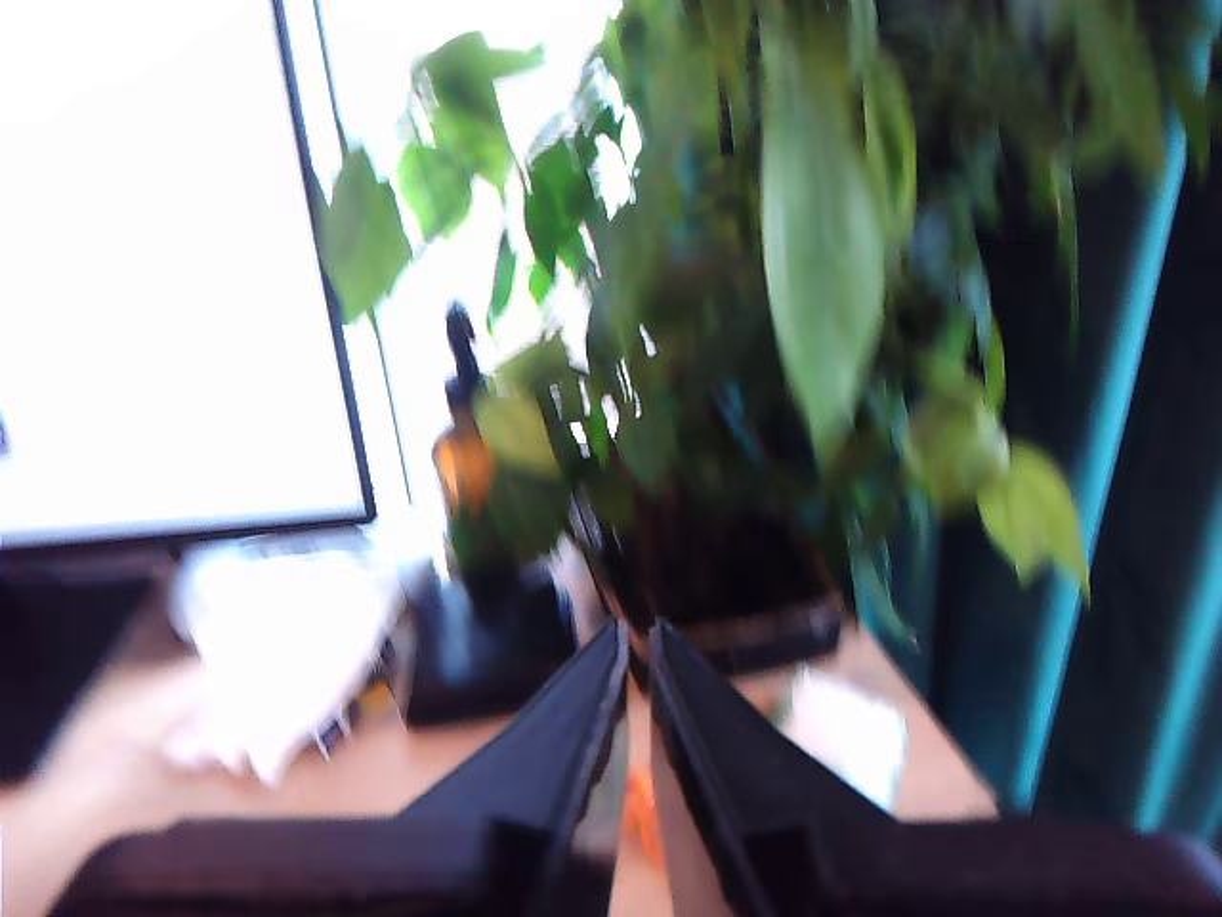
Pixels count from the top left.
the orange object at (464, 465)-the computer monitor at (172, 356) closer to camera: The computer monitor
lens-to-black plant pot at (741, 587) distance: 50.3 cm
